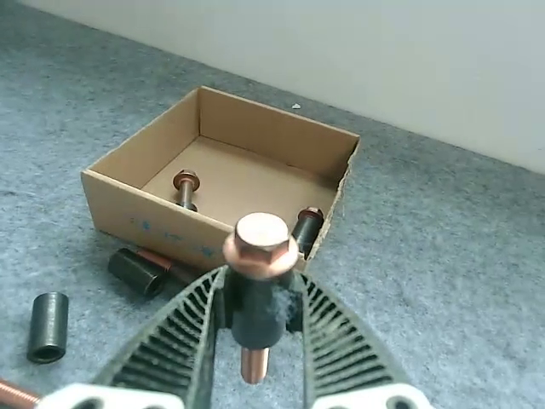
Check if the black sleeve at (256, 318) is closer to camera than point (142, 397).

no

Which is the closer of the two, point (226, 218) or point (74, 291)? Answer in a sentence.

Looking at point (226, 218) and point (74, 291), the camera sits closer to point (74, 291).

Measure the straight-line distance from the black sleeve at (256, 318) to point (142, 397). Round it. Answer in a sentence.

Taking depth into account, the black sleeve at (256, 318) and point (142, 397) are 4 cm apart.

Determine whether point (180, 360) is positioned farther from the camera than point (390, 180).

no

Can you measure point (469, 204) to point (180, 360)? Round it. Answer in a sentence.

From point (469, 204) to point (180, 360) it is 34 cm.

